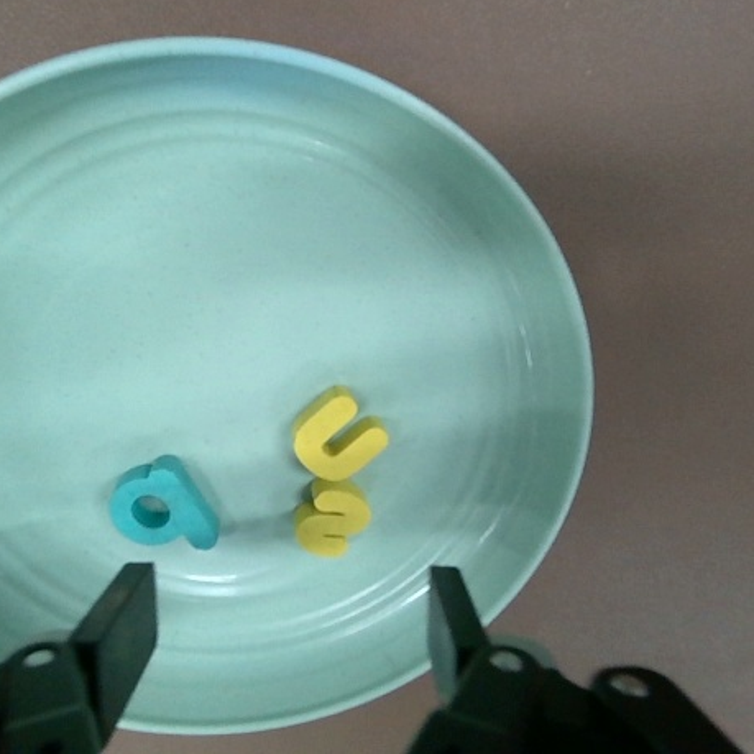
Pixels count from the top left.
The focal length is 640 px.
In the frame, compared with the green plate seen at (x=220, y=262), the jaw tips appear lower.
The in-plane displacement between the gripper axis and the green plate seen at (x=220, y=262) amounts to 20 mm left and 85 mm up.
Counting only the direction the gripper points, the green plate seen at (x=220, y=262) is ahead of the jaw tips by 14 mm.
